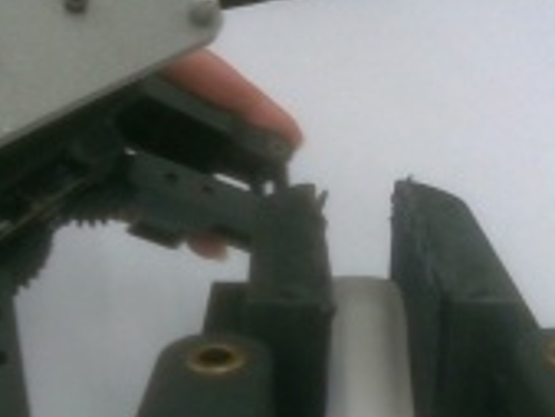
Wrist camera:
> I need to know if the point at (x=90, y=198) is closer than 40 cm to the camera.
Yes.
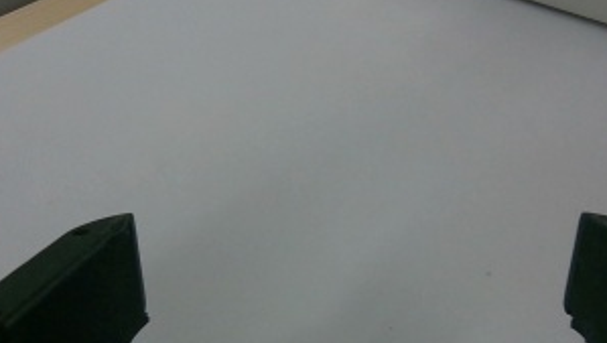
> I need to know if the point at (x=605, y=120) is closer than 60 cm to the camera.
Yes.
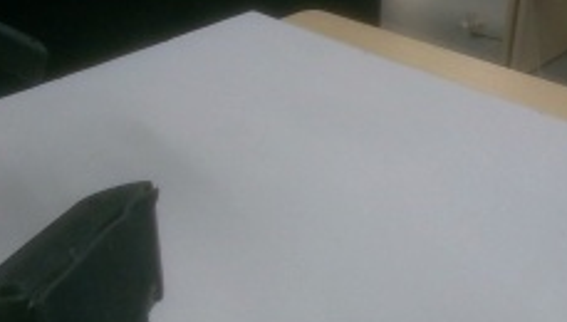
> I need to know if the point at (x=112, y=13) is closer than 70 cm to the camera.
No.
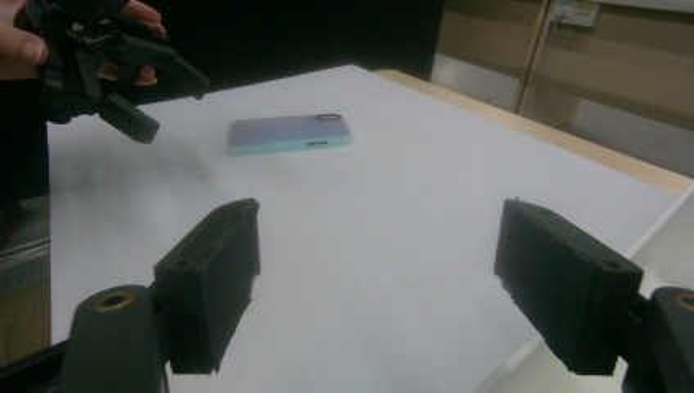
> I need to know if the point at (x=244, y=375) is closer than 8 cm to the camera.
No.
